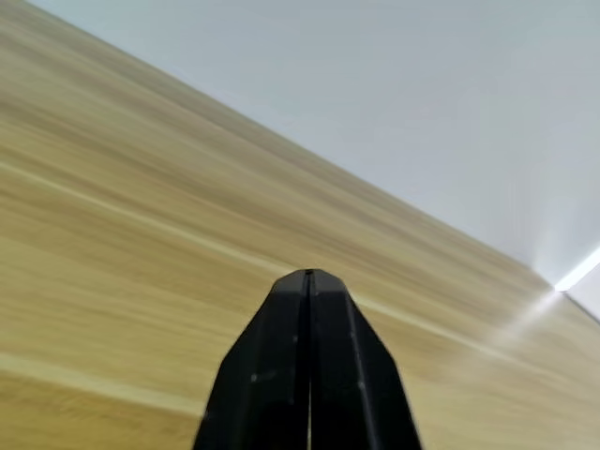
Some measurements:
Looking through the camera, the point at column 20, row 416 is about 4.1 in away.
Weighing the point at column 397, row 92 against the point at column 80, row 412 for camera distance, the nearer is the point at column 80, row 412.
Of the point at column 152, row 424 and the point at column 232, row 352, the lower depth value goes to the point at column 232, row 352.
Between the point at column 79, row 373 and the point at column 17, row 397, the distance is 0.9 in.
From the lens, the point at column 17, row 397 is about 4.3 in away.
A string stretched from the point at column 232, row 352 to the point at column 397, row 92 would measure 20.9 in.
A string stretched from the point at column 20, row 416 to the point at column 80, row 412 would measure 0.8 in.
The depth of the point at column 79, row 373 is 4.9 in.
